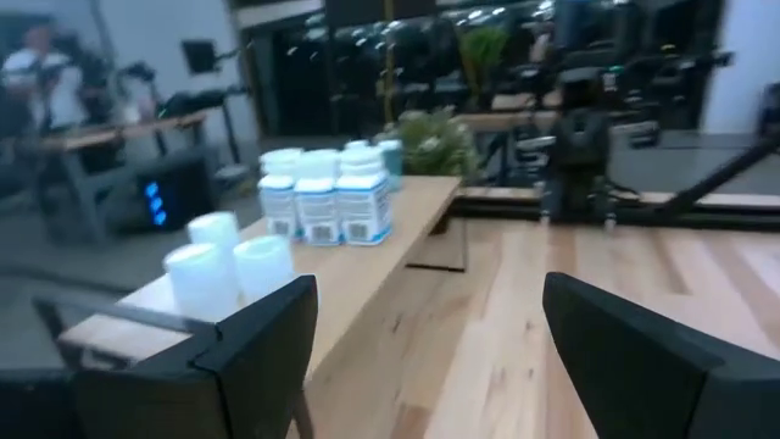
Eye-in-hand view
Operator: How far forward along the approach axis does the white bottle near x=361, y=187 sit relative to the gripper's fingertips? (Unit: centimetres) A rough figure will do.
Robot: 24 centimetres in the pointing direction.
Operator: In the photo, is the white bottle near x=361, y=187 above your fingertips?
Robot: Yes.
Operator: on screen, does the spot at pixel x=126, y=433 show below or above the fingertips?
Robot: The spot at pixel x=126, y=433 appears below the fingertips in the photo.
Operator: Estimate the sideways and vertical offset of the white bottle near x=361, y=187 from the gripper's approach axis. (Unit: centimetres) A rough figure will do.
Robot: It's 4 centimetres left and 3 centimetres down.
